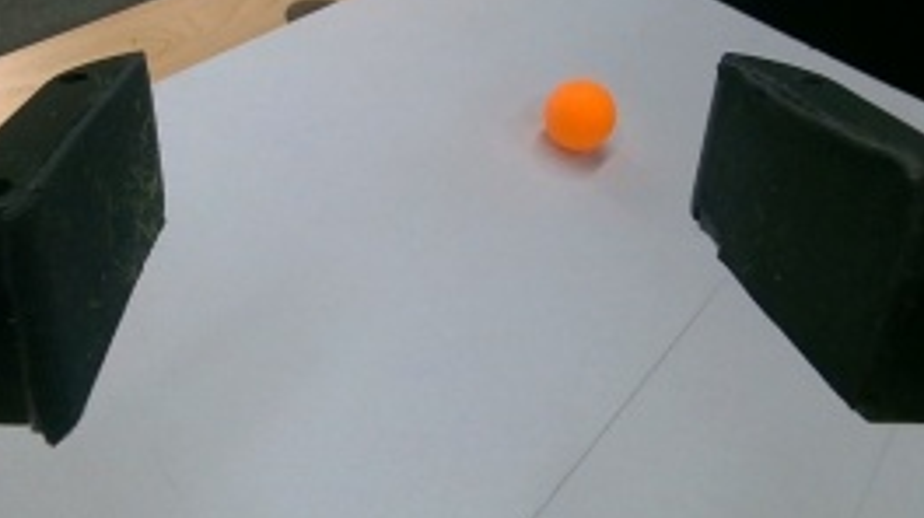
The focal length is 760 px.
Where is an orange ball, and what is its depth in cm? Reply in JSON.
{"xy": [579, 113], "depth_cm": 41.8}
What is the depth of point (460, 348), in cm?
33.6
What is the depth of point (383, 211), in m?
0.39
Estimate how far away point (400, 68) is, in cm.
48.0
